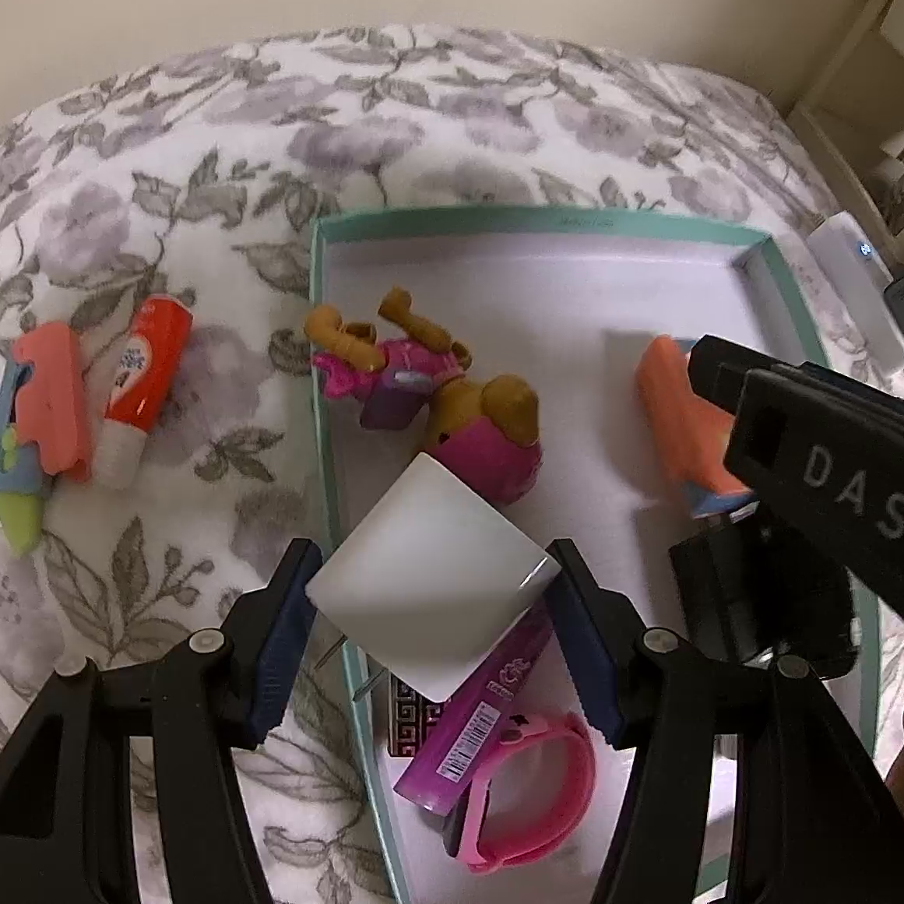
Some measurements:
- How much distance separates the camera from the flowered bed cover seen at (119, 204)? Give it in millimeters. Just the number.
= 197
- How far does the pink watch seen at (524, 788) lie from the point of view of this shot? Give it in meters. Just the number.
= 0.135
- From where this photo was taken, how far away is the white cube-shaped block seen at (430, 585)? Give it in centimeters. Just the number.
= 9.4
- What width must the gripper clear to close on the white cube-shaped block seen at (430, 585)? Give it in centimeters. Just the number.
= 3.9
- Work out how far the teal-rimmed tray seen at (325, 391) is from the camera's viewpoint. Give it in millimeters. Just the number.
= 141
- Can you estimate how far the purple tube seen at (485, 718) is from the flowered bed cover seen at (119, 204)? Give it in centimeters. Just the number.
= 28.4
